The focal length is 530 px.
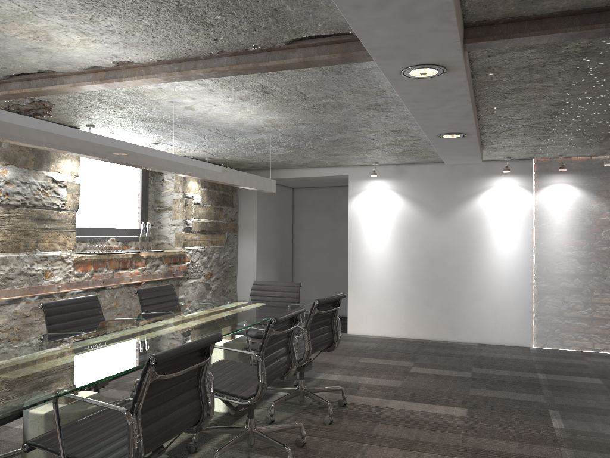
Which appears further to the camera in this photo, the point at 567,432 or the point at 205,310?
the point at 205,310

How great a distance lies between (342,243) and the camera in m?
8.21

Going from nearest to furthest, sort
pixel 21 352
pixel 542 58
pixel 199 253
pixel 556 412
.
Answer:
pixel 21 352 → pixel 542 58 → pixel 556 412 → pixel 199 253

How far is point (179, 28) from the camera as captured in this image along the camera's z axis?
2.30 meters

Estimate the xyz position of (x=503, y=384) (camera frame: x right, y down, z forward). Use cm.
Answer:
(169, 132, 449)

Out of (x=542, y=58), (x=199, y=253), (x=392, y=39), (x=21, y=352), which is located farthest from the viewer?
(x=199, y=253)

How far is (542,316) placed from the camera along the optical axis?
15.5 ft

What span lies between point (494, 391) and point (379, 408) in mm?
1085

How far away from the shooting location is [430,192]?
6426 millimetres

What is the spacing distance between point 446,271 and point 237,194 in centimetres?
298

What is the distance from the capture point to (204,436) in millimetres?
3284

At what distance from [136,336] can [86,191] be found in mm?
2771

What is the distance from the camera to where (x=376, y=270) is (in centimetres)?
664

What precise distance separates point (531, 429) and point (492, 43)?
253cm

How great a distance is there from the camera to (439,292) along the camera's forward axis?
20.9 feet

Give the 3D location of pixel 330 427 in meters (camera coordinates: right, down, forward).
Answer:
(0.17, 1.30, 3.45)

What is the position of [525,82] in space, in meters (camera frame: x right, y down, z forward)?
(1.28, -0.85, 3.05)

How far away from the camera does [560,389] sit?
341 cm

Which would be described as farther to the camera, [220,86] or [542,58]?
[220,86]

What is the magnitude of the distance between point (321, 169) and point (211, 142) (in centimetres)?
211

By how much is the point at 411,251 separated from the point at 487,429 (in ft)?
10.6

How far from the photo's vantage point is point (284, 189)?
8.15 metres

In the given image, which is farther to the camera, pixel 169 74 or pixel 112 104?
pixel 112 104
